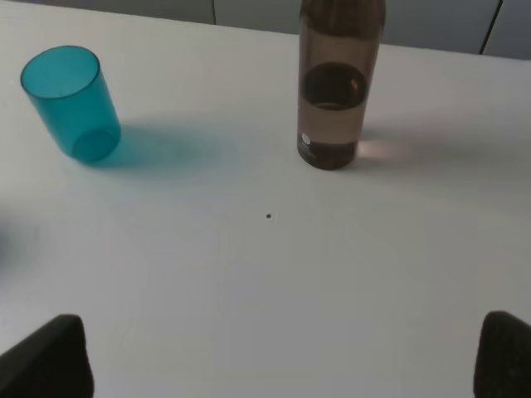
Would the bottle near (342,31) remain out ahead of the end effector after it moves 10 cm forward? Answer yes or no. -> yes
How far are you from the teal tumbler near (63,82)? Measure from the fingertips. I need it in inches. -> approximately 17.3 in
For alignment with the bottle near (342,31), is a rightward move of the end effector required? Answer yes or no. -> yes
